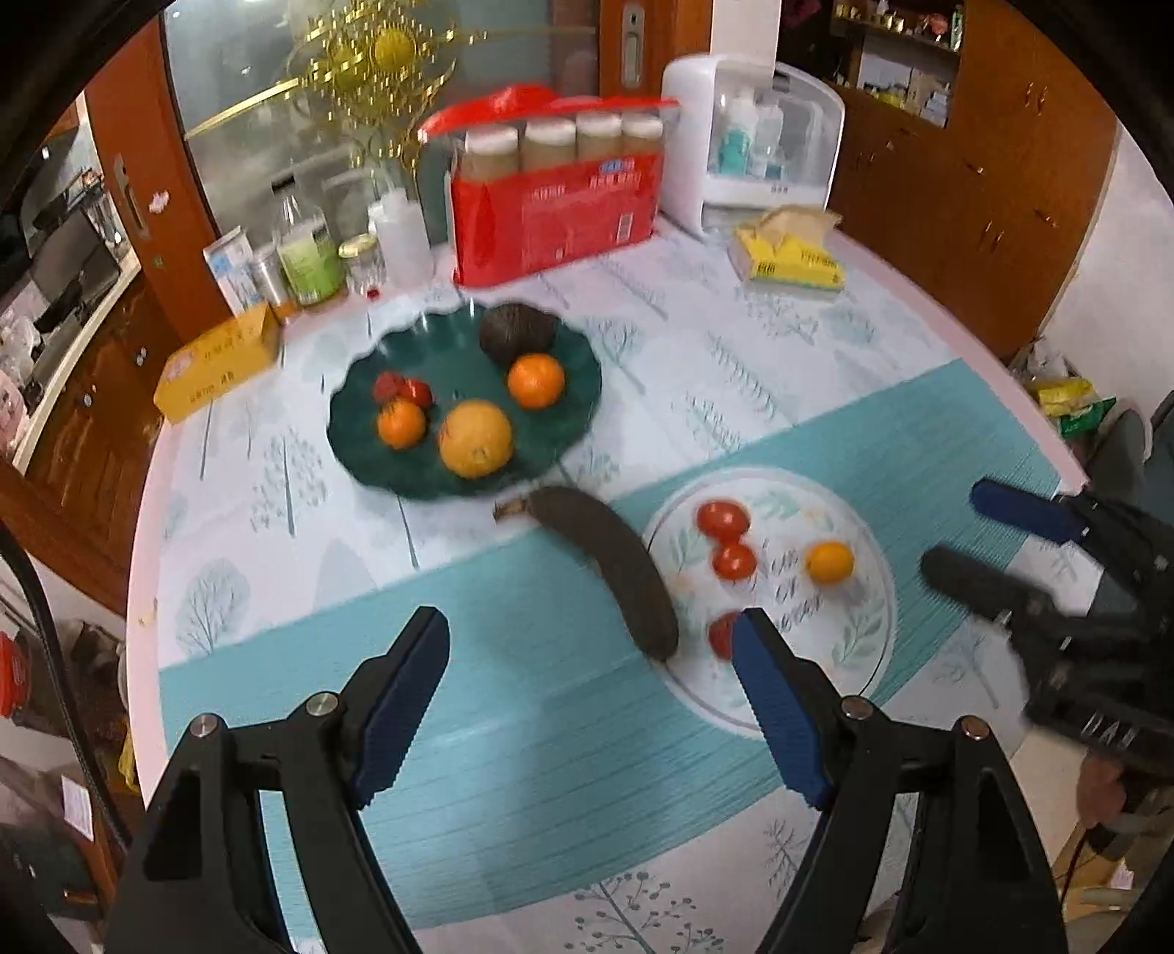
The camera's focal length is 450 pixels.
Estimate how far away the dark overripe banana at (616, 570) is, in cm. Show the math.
Real size ≈ 13.2 cm
Opposite edges: (530, 491), (679, 628)
Apparent size = √((679 − 530)² + (628 − 491)²) = 202 px
Distance = focal length × real size ÷ apparent size = 450 × 13.2 ÷ 202 = 29.4 cm
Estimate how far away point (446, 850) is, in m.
0.196
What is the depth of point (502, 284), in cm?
49.4
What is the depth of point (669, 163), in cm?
50.7
